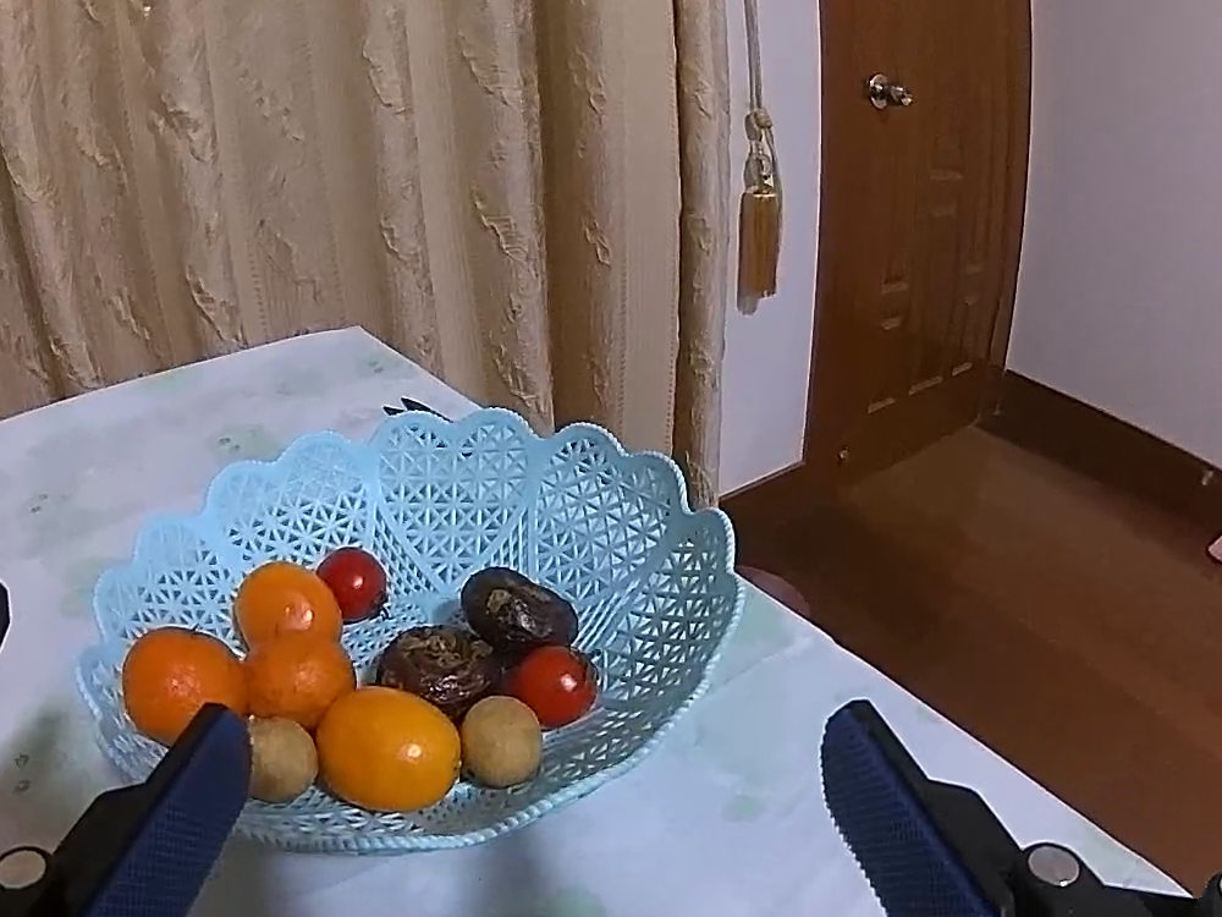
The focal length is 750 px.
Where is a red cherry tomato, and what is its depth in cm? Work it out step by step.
Position in the image: (554, 684)
Edge pixels: (525, 656), (585, 712)
Size in the image = sqrt((585 - 525)**2 + (712 - 656)**2) = 82 px
Actual size ~ 2.6 cm
Distance = focal length * actual size / size in the image = 750 * 2.6 / 82 = 23.8 cm
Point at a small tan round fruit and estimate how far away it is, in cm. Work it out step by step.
Position in the image: (500, 732)
Edge pixels: (462, 742), (541, 742)
Size in the image = 541 - 462 = 79 px
Actual size ~ 2.3 cm
Distance = focal length * actual size / size in the image = 750 * 2.3 / 79 = 21.8 cm
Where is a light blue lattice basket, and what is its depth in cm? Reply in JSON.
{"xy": [439, 495], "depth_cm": 32.6}
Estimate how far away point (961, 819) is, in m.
0.074
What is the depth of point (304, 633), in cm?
23.4
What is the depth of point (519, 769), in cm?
21.2
